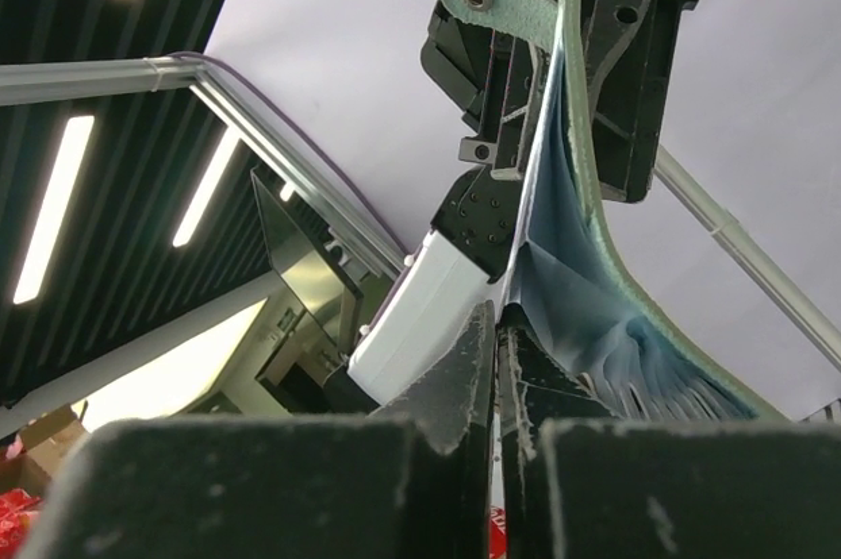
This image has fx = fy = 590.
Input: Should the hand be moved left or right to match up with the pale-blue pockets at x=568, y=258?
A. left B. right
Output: B.
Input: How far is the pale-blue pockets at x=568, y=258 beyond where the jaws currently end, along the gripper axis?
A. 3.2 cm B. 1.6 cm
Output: B.
